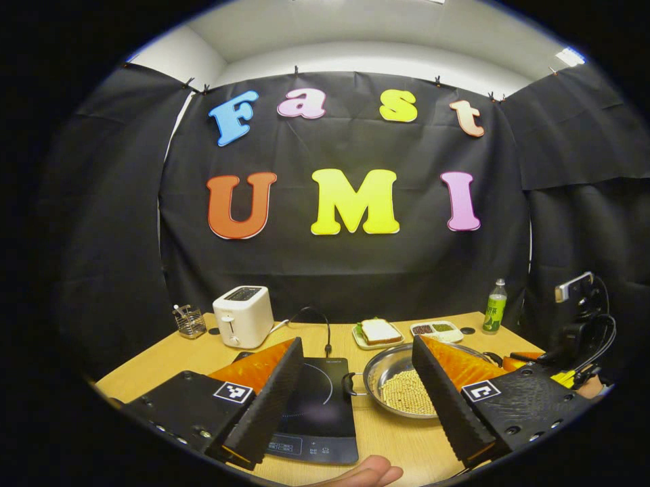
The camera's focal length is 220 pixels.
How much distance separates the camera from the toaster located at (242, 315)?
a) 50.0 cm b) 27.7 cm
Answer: a) 50.0 cm
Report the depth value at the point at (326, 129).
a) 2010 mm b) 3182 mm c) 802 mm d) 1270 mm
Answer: c) 802 mm
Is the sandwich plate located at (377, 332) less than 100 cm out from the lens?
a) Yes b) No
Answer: a) Yes
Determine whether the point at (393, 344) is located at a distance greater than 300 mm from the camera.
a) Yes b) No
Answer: a) Yes
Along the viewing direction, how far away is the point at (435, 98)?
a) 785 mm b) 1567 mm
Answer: a) 785 mm
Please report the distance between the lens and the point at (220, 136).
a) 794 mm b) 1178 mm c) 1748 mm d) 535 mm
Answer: a) 794 mm
